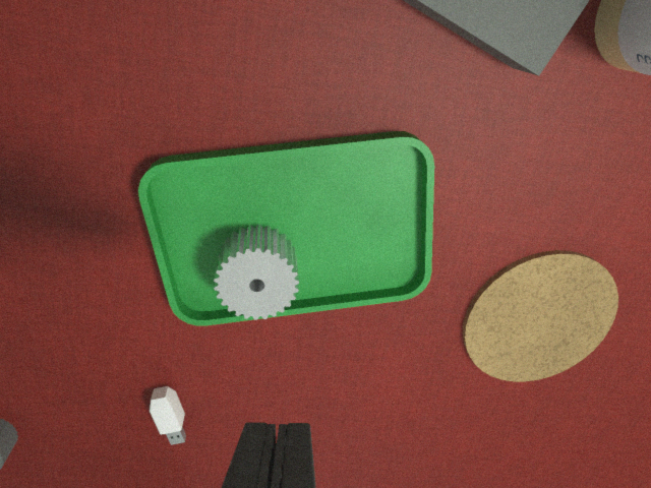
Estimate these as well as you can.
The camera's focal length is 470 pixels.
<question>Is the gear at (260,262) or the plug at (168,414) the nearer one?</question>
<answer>the gear</answer>
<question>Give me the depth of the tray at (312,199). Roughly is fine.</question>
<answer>21 centimeters</answer>
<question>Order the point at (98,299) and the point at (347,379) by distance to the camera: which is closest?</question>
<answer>the point at (98,299)</answer>
